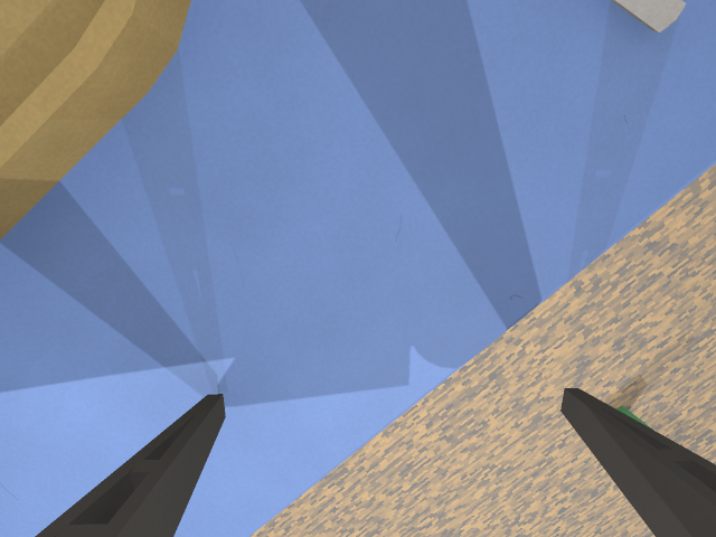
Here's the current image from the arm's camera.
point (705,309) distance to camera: 1017 mm
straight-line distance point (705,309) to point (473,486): 891 mm
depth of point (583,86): 68 mm
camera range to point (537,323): 1003 mm
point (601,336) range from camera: 1022 mm
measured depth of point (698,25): 67 mm
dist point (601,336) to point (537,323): 206 mm
